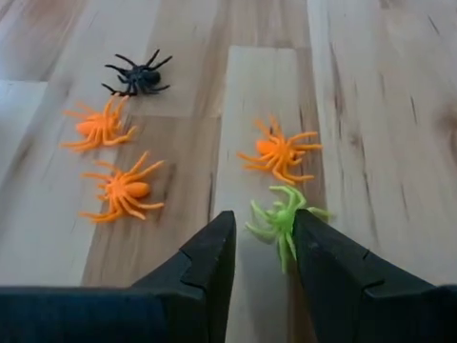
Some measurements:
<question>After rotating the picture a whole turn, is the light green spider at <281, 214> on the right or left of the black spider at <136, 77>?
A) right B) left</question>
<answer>A) right</answer>
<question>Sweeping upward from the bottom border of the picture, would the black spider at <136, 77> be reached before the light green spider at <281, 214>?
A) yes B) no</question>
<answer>B) no</answer>
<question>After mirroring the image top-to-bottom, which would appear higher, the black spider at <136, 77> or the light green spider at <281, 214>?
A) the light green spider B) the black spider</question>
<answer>A) the light green spider</answer>
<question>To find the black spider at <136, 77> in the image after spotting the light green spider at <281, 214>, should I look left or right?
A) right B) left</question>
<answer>B) left</answer>
